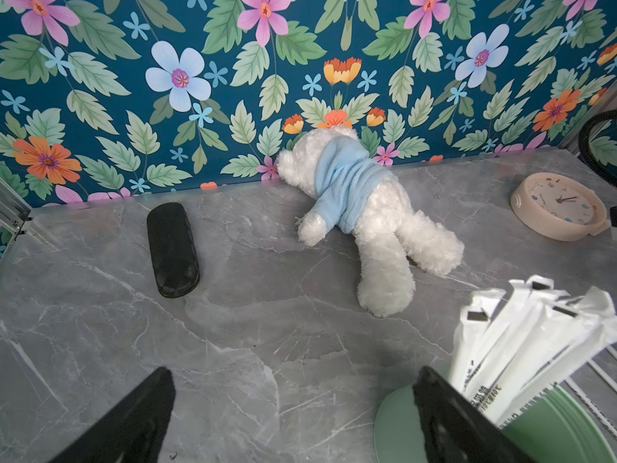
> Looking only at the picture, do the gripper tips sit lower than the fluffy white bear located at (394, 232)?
yes
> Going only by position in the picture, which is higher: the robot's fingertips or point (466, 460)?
the robot's fingertips
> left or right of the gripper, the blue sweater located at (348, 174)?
right
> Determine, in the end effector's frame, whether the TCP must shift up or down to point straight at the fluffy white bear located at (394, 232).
down
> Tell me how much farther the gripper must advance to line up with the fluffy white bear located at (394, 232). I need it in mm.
265 millimeters
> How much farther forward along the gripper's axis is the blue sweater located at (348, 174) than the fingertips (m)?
0.310 meters
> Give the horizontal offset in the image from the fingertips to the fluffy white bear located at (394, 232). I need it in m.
right: 0.136 meters
